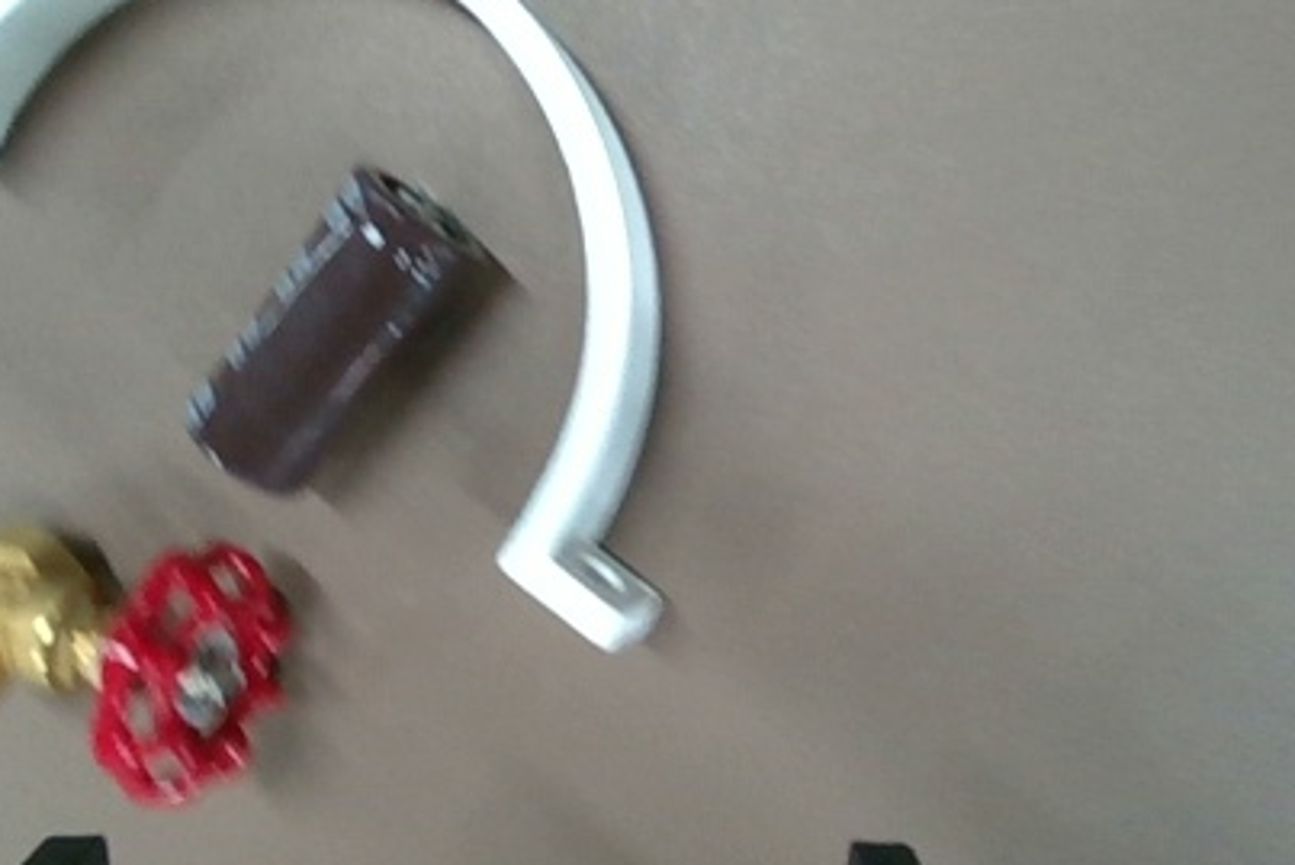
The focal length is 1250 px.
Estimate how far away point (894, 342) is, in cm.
23.3
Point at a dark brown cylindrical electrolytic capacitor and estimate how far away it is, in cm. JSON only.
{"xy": [387, 262], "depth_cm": 23.0}
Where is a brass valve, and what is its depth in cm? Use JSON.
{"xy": [27, 619], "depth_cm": 25.1}
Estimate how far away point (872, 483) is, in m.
0.236
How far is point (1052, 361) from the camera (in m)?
0.226
